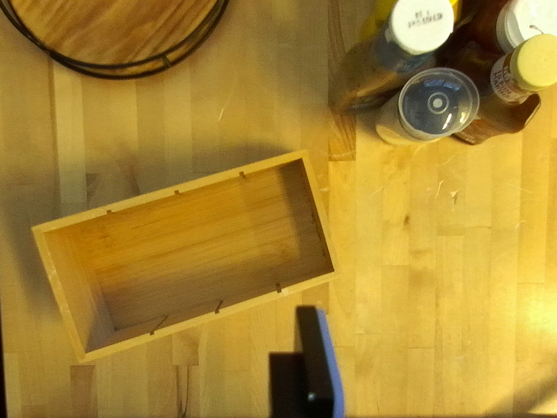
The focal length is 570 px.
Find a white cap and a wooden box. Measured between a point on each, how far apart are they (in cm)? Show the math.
White cap: at (422, 11), depth: about 37.5 cm
Wooden box: at (186, 253), depth: about 60.2 cm
Gap in the image plane: about 23.0 cm
Depth gap = 60.2 - 37.5 = 22.7 cm
Distance = sqrt(gap in the image plane^2 + depth gap^2) = sqrt(23.0^2 + 22.7^2) = 32.3 cm
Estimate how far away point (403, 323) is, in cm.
61.2
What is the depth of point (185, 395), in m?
0.63
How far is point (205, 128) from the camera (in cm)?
59.4
